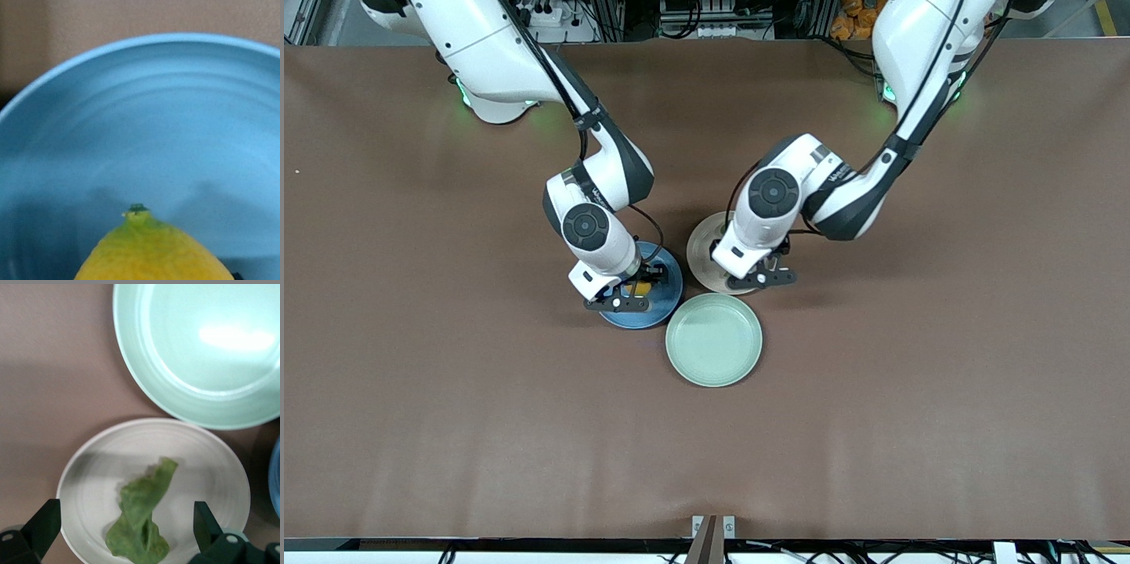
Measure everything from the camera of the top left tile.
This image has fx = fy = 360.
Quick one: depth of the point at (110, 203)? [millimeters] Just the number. 163
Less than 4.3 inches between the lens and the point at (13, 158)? no
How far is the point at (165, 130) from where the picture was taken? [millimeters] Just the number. 150
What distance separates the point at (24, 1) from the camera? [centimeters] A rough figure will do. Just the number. 16
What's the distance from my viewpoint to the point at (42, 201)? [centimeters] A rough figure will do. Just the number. 16
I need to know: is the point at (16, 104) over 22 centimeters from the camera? no
